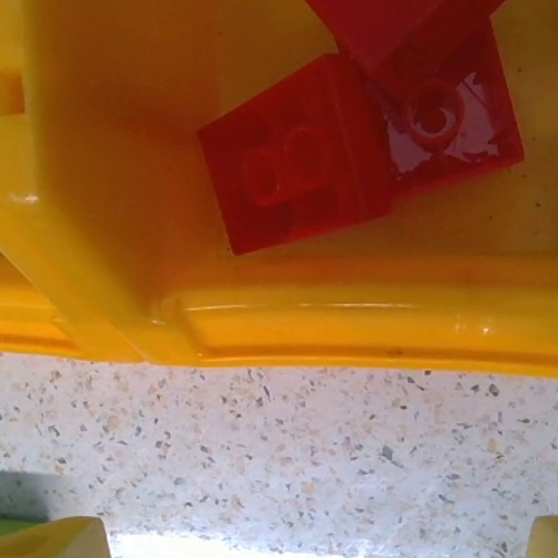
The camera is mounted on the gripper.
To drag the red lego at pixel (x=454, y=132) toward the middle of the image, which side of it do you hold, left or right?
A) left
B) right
A)

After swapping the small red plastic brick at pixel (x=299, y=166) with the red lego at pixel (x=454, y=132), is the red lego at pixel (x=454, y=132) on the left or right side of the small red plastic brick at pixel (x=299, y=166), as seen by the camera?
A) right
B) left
B)

